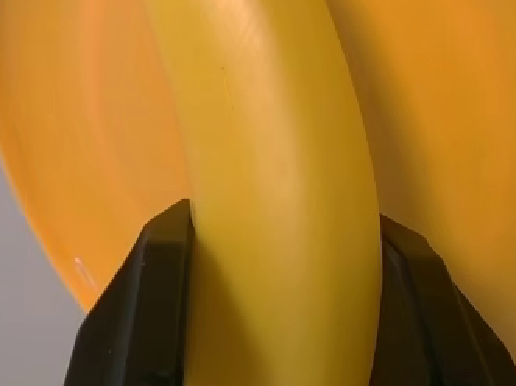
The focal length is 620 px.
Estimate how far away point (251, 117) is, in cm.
9.1
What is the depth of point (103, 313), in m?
0.093
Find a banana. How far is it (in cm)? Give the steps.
Location: (256, 145)
Opposite edges: (185, 154), (364, 134)
Size in the image = sqrt((364 - 185)**2 + (154 - 134)**2) = 180 px
Actual size ~ 2.9 cm
Depth = focal length * actual size / size in the image = 620 * 2.9 / 180 = 10.0 cm
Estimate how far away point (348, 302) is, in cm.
9.4
